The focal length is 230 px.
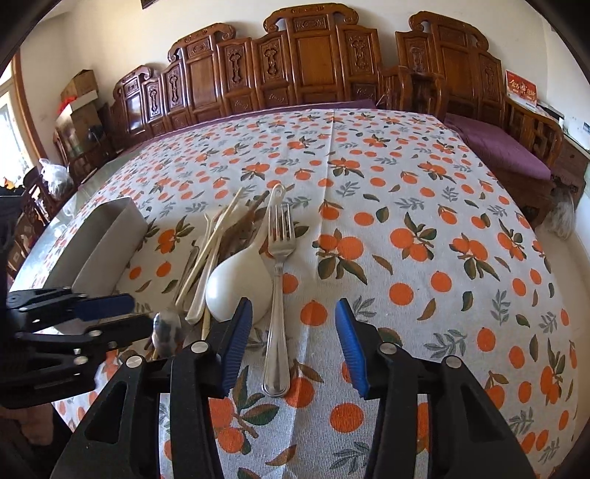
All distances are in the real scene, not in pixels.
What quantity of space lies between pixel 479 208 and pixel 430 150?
6.56 inches

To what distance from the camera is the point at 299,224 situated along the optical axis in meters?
0.24

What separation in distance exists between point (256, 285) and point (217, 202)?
0.562 ft

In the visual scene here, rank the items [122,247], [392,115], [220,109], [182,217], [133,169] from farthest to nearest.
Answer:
[220,109], [133,169], [392,115], [182,217], [122,247]

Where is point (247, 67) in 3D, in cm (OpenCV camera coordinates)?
(-26.9, -104.4, 98.4)

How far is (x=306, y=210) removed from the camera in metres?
0.25

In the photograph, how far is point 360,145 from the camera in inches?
14.05

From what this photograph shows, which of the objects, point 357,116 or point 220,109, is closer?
point 357,116

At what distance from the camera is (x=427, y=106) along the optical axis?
0.62 meters

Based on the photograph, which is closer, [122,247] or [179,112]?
[122,247]

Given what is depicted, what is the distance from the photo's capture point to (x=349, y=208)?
24.5 cm

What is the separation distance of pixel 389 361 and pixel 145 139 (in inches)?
78.00

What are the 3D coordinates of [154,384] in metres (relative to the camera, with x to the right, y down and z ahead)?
(-0.051, 0.050, 0.060)

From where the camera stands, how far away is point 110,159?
1.27 meters

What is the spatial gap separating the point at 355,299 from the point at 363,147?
0.946 feet

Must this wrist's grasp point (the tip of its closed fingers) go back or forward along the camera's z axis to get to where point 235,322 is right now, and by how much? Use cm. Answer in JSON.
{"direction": "back", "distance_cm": 3.3}

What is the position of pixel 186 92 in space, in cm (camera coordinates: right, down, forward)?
(-70.8, -103.3, 111.6)

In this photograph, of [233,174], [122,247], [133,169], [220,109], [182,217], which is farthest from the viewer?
[220,109]

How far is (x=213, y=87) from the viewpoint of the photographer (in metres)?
1.08

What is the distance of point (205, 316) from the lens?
6.48 inches

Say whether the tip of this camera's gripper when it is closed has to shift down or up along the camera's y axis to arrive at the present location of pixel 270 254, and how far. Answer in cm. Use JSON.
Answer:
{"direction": "up", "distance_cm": 3.1}

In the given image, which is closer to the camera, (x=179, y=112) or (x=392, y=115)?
(x=392, y=115)

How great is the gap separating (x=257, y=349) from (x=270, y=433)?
0.07 m

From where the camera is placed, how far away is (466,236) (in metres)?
0.19

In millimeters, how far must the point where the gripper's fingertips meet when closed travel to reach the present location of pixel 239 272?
64

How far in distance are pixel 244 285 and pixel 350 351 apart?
0.10 meters

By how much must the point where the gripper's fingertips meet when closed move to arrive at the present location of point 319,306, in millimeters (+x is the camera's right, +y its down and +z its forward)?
(19, 8, 43)
